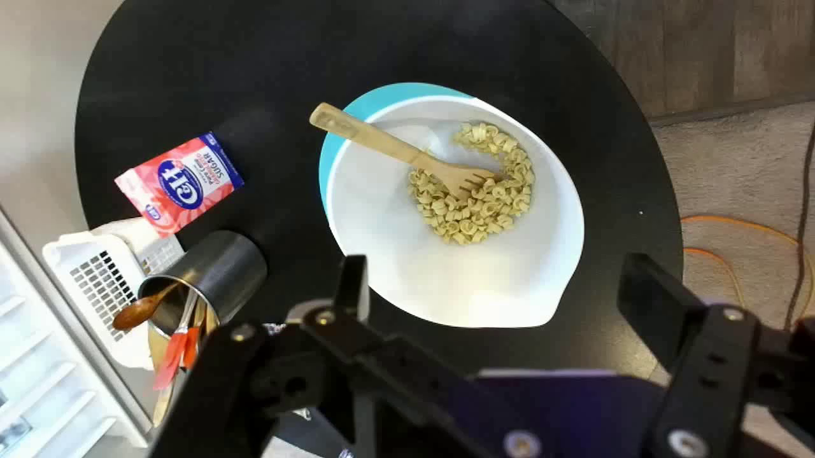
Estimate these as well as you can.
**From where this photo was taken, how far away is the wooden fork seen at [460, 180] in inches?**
23.4 inches.

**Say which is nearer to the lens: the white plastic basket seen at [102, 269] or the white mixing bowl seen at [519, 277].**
The white mixing bowl.

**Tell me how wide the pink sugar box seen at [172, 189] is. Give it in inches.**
3.8 inches.

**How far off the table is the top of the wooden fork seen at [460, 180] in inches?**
7.8 inches.

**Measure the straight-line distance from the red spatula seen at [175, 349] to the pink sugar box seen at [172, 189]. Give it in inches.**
10.0 inches.

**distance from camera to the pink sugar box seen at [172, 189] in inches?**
24.8 inches.

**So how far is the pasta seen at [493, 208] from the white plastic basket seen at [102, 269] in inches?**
27.5 inches.

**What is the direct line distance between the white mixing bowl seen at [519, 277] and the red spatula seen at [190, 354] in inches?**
19.9 inches.

